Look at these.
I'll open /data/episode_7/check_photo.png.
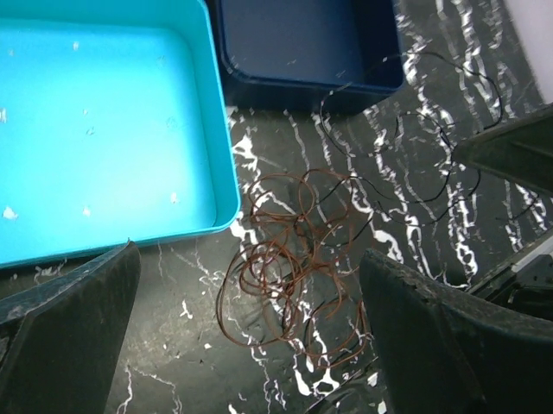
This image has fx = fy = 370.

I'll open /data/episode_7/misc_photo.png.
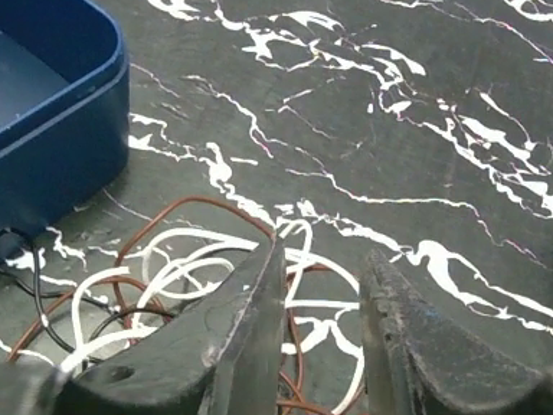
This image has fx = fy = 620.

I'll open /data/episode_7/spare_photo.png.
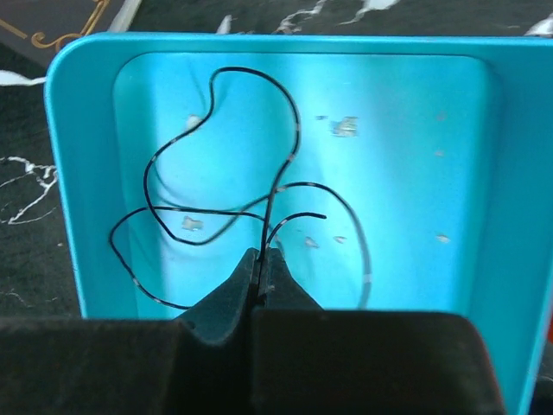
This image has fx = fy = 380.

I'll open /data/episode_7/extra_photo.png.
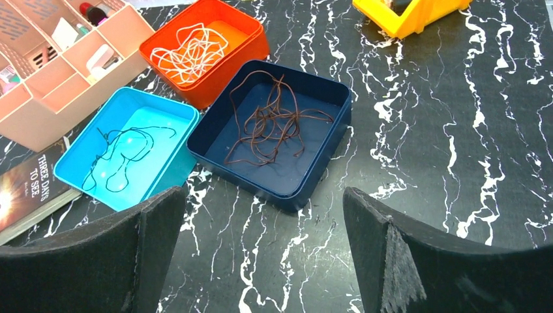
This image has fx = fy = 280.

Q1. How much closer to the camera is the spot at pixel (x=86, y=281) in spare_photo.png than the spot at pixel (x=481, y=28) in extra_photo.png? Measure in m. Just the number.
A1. 0.313

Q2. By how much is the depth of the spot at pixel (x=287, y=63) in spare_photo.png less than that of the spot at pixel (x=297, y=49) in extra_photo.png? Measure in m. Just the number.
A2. 0.351

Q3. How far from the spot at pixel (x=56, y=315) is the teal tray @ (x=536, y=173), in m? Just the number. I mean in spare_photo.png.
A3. 0.246

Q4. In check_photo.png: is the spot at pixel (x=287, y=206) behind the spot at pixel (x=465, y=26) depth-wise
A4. no

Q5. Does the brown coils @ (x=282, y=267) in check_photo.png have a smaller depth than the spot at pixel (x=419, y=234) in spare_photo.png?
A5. no

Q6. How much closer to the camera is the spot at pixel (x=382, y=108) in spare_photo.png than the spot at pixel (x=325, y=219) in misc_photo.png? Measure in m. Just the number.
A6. 0.086

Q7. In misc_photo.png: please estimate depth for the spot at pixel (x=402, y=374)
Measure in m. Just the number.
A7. 0.077

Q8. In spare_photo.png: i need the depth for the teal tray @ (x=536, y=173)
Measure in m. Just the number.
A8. 0.149

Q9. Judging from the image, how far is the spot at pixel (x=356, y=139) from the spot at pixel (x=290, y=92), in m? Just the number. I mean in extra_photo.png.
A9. 0.140

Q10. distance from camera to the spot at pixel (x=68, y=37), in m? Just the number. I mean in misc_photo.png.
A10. 0.247

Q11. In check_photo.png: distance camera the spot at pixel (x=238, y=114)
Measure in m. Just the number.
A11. 0.342

